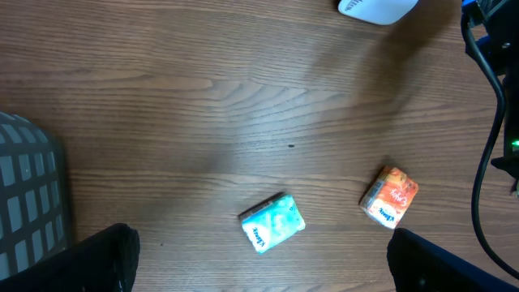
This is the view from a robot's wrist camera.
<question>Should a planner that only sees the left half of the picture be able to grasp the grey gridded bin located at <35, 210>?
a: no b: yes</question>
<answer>b</answer>
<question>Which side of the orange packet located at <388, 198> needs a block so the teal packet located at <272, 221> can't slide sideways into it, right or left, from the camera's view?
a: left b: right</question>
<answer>a</answer>
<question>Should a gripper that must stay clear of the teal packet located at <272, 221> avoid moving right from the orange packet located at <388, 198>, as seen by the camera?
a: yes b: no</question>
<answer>b</answer>
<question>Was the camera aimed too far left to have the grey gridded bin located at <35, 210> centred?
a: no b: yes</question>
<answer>a</answer>
